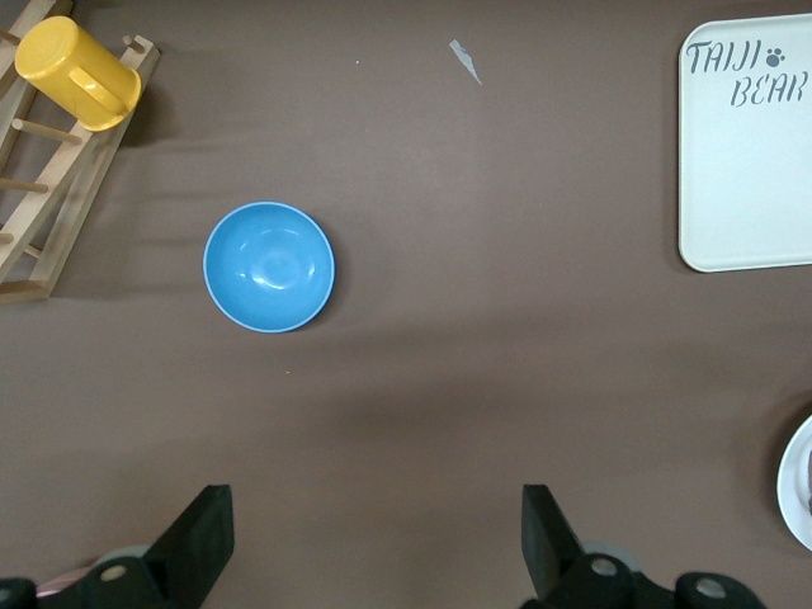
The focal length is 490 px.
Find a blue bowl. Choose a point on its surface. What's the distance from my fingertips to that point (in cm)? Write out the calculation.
Where the fingertips would meet: at (379, 495), depth ≈ 16.4 cm
Blue bowl: at (269, 265), depth ≈ 54.3 cm
Ahead = object depth - fingertip depth = 54.3 - 16.4 = 37.9 cm
Right of the fingertips ≈ -14.5 cm
Down from the fingertips ≈ -11.1 cm
Total distance = √(ahead² + right² + down²) = √(37.9² + (-14.5)² + (-11.1)²) = 42.1 cm
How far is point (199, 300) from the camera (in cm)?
55.8
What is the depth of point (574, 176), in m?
0.543
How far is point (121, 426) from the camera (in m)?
0.580
